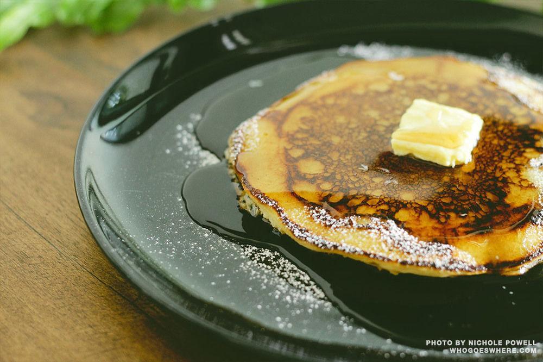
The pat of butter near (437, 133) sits 28.5 cm from the camera.
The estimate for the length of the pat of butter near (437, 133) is 3.0 cm.
